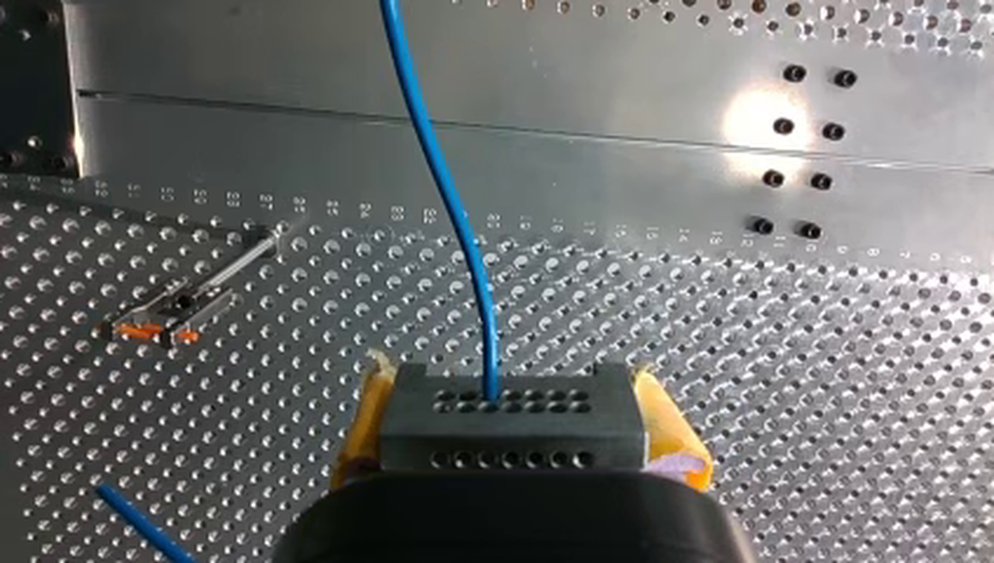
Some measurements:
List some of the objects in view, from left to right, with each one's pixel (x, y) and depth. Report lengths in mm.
1. black screw: [8, 160], 419 mm
2. black screw: [57, 163], 419 mm
3. metal clamp with orange tips: [179, 310], 322 mm
4. black screw: [809, 231], 437 mm

